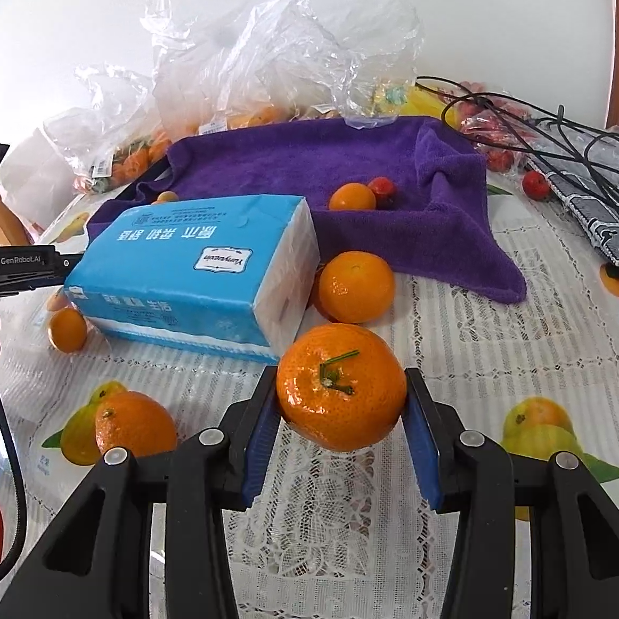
Scanning upward from the bottom edge of the image, which of the mandarin at <340, 377> or the stray red fruit at <535, 185> do you hit last?

the stray red fruit

Would a person facing the camera need to reach to their right to get the purple towel at <434, 234>?

no

To close the gap between the stray red fruit at <535, 185> and the mandarin at <340, 377> by moving only the mandarin at <340, 377>, which way should the arm slide it in the image, right or left?

right

The arm nudges the blue tissue pack at <218, 277> directly toward the stray red fruit at <535, 185>. In which image direction does the blue tissue pack at <218, 277> move, right or left?

right

If the aim is to nudge the mandarin at <340, 377> so it ends up further from the blue tissue pack at <218, 277>, should the gripper contact the mandarin at <340, 377> on its right or left side from the camera's perspective?

left

